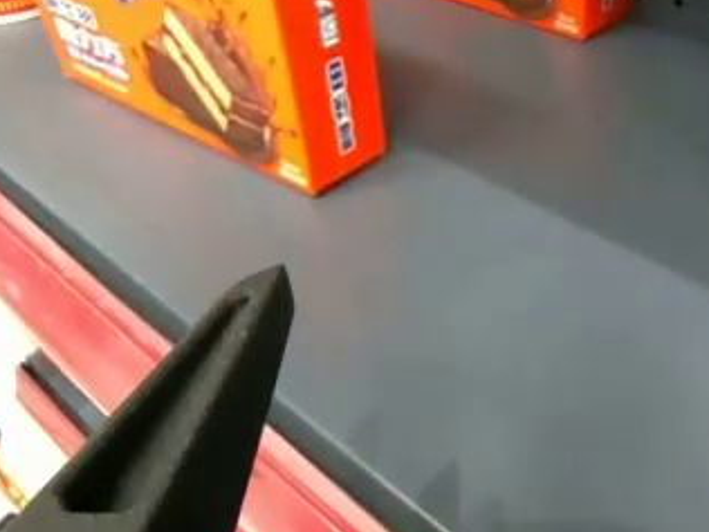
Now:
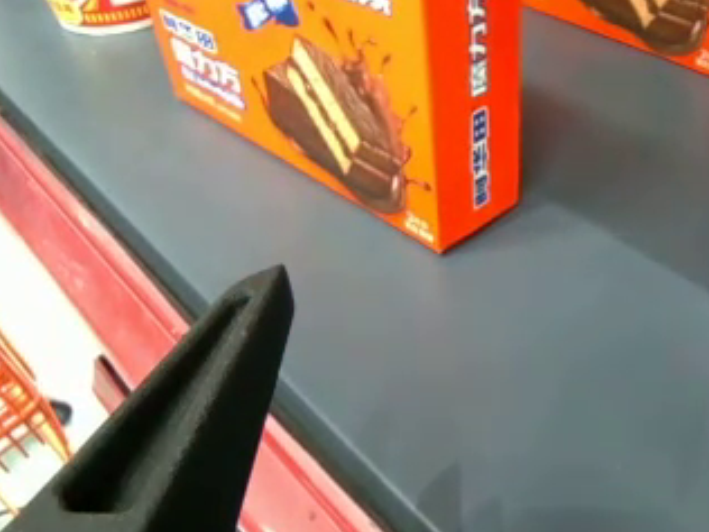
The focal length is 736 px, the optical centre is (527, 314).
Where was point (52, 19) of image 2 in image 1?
out of view
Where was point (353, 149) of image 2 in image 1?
[227, 106]
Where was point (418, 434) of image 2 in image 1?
[288, 343]
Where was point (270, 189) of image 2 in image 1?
[156, 152]
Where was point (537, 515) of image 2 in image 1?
[391, 399]
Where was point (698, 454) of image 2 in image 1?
[537, 344]
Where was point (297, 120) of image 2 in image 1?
[176, 84]
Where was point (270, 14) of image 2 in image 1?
out of view
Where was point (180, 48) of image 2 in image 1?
[64, 26]
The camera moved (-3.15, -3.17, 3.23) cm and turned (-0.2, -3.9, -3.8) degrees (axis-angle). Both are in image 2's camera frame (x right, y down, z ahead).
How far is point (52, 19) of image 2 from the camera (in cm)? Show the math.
Match in image 1: out of view, so can't triangulate
Depth ≈ 41.3 cm
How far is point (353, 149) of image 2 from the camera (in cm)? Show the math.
Match in image 1: (227, 106)
Lens distortion: small
Corrected for the turn = (227, 106) rotated by (0.2, 3.9, 3.8) degrees = (298, 91)
Parallax in y = 91 - 149 = -58 px
Pixels from centre = 91 - 314 = -223 px
Depth = (focal length · move down - pixels from centre · move ahead) / parallax = (736 · (-3.17) - (-223) · 3.23) / (-58) = (-2333.12 - (-720.29)) / (-58) = -1612.83 / (-58) = 27.8 cm
